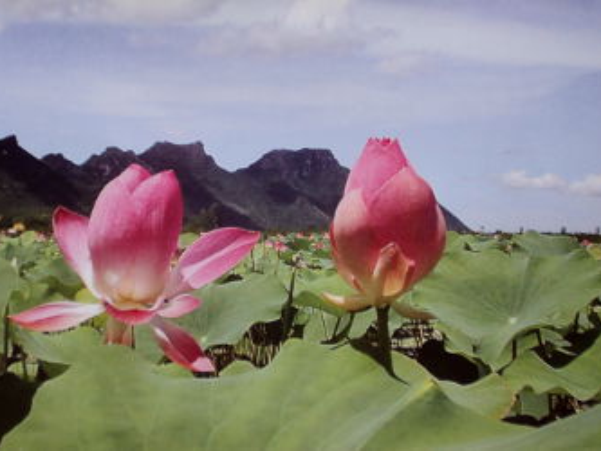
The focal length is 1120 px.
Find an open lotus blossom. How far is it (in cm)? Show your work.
Position in the image: (139, 264)
Edges: (11, 316), (257, 233)
Span in pixels = √((257 - 11)² + (316 - 233)²) = 260 px
Actual span ≈ 19.4 cm
Depth = focal length · actual span / span in pixels = 1120 · 19.4 / 260 = 83.6 cm
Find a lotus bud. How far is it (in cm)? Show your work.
Position in the image: (385, 228)
Edges: (374, 305), (396, 139)
Span in pixels = √((396 - 374)² + (305 - 139)²) = 167 px
Actual span ≈ 12.2 cm
Depth = focal length · actual span / span in pixels = 1120 · 12.2 / 167 = 81.8 cm
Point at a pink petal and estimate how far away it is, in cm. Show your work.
Position in the image: (136, 233)
Edges: (121, 298), (147, 174)
Span in pixels = √((147 - 121)² + (298 - 174)²) = 127 px
Actual span ≈ 9.4 cm
Depth = focal length · actual span / span in pixels = 1120 · 9.4 / 127 = 82.9 cm
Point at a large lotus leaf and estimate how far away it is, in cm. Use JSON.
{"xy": [508, 294], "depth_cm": 159.9}
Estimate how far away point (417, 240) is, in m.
0.812
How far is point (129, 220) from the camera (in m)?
0.821
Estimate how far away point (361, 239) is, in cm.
81.5
